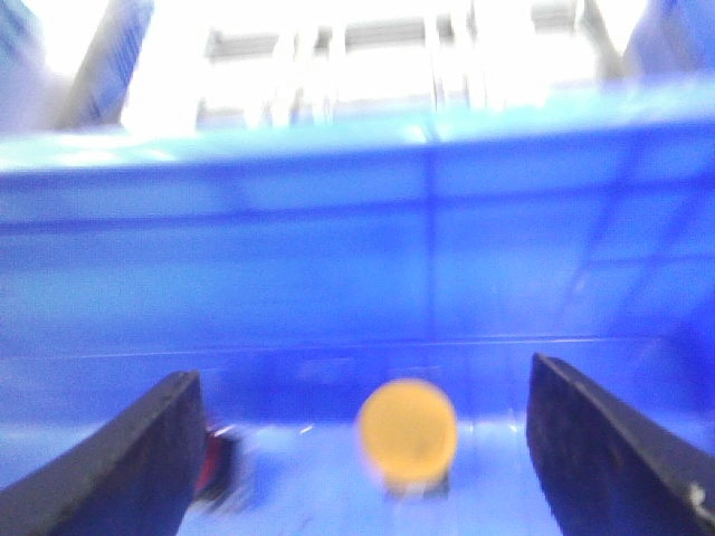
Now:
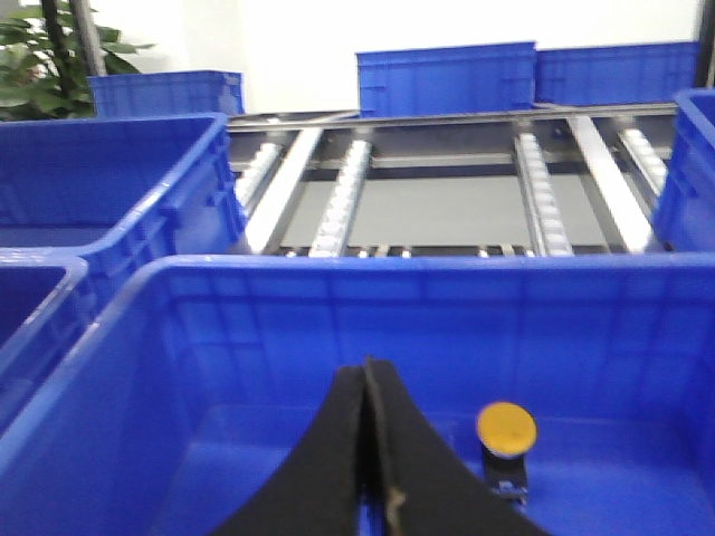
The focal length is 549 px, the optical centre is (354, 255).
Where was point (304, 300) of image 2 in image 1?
[19, 227]
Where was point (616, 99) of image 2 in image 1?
out of view
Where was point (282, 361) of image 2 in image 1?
[47, 308]
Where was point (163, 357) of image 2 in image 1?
out of view
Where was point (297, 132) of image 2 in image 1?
out of view
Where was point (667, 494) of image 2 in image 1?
hidden
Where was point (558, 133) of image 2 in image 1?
out of view
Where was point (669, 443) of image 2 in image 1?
[667, 370]
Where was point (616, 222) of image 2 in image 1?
out of view
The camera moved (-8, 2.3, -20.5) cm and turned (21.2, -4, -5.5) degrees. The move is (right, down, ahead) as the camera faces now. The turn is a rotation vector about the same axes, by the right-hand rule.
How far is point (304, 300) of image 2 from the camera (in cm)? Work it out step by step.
Same point in image 1: (19, 227)
Lens distortion: small
Without the rotation = (19, 227) rotated by (-21.2, 4, 5.5) degrees = (52, 402)
Shift in x = 52 - 304 = -252 px
Pixels from centre = 52 - 354 = -302 px
Depth = (focal length * move right - pixels from centre * move ahead) / shift = (549 * (-8) - (-302) * (-20.5)) / (-252) = (-4392 - 6191) / (-252) = -10583 / (-252) = 42.0 cm
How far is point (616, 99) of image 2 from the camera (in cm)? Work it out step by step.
Same point in image 1: out of view, so can't triangulate
Estimated depth: about 164.1 cm
